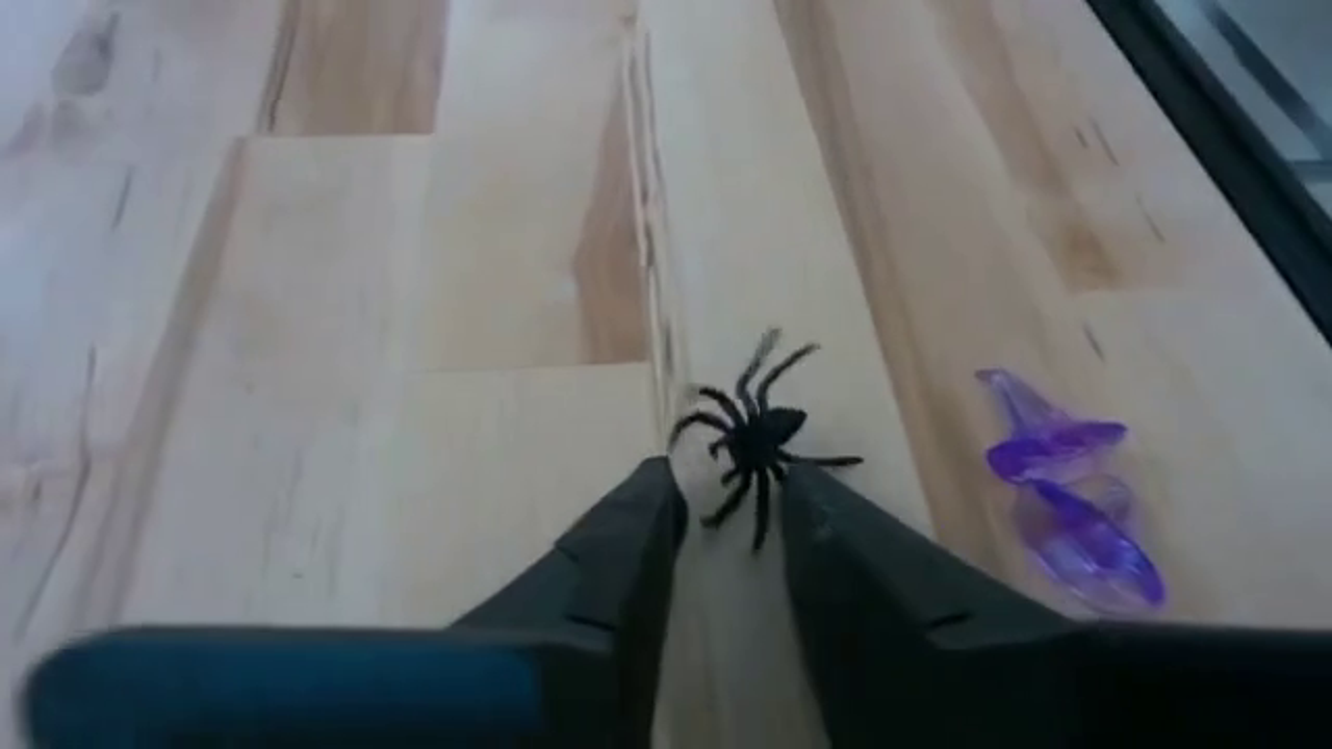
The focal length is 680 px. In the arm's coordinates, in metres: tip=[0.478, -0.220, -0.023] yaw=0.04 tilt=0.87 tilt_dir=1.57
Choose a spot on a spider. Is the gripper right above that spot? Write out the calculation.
Spider: pixel (754, 435)
Where the gripper would land: (730, 504)
Gap right in the picture ≈ 0.004 m
Gap up in the picture ≈ 0.012 m
Picture right, in the arm's axes = (cos(yaw), sin(yaw)) = (cos(0.04), sin(0.04)) = (0.999, 0.040)
Picture up, in the arm's axes = (-sin(yaw), cos(yaw)) = (-0.040, 0.999)
Move = gap right × picture right + gap up × picture up = 0.004 × (0.999, 0.040) + 0.012 × (-0.040, 0.999) = (0.004, 0.012) m
Goal = tip + move = (0.478, -0.220) + (0.004, 0.012) = (0.482, -0.208) m
Distance to move = √(0.004² + 0.012²) = 0.013 m
Lined up (within 0.02 m)? 0.013 < 0.02, so yes
